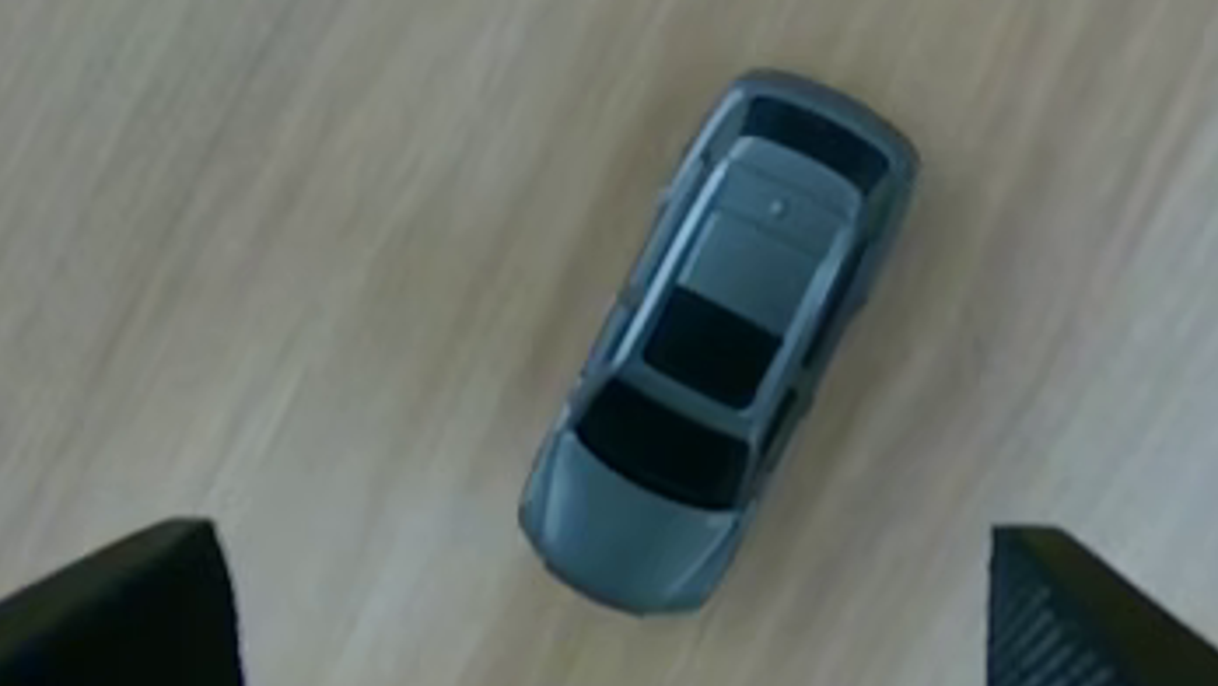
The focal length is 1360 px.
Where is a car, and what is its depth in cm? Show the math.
Position in the image: (782, 208)
Endpoints: (589, 596), (839, 95)
Size in the image = √((839 - 589)² + (596 - 95)²) = 560 px
Physical size ≈ 6.7 cm
Distance = focal length · physical size / size in the image = 1360 · 6.7 / 560 = 16.3 cm
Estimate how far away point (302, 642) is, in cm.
18.1
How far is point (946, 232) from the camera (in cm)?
17.4
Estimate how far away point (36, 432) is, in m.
0.177
